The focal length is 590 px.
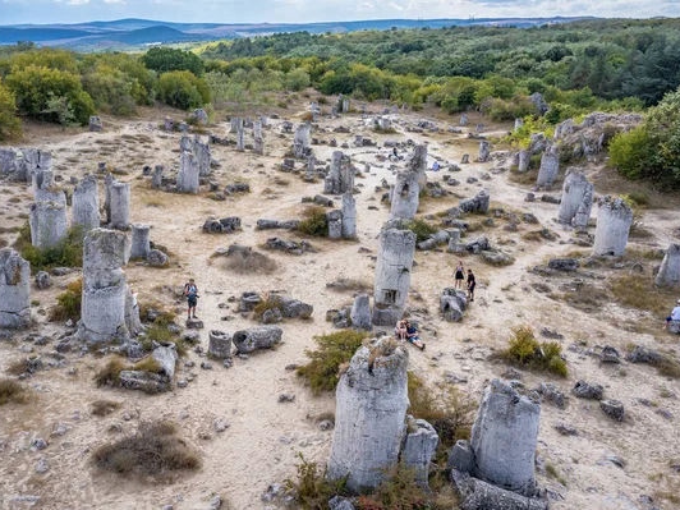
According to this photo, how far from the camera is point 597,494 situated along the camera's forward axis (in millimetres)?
9510

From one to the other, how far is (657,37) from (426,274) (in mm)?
48544

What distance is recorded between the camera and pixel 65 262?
56.1ft

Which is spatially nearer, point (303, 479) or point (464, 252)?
point (303, 479)

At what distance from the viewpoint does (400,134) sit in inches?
1770

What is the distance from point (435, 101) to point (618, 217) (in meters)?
39.3

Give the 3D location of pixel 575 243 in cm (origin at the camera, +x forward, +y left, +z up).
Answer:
(2250, -897, 44)

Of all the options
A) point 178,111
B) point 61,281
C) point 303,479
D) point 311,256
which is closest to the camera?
point 303,479

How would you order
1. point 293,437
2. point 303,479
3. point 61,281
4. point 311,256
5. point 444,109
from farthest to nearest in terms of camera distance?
1. point 444,109
2. point 311,256
3. point 61,281
4. point 293,437
5. point 303,479

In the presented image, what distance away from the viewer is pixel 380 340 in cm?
864

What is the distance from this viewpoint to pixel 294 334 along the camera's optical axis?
14.7 meters

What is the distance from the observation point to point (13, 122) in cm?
3167

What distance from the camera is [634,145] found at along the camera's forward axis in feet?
94.9

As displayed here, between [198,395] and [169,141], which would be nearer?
[198,395]

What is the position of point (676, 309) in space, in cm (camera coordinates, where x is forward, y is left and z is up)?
(1561, -886, -145)

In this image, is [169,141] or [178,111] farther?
[178,111]

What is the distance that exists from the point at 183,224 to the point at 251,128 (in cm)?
2070

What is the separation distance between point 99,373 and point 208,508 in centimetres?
443

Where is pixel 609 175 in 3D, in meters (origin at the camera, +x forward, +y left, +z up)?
(29.93, -13.60, 4.01)

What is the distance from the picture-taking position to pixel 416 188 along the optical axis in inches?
917

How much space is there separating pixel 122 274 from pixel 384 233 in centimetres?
645

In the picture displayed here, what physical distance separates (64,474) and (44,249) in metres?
9.83

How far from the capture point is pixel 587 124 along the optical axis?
113 ft
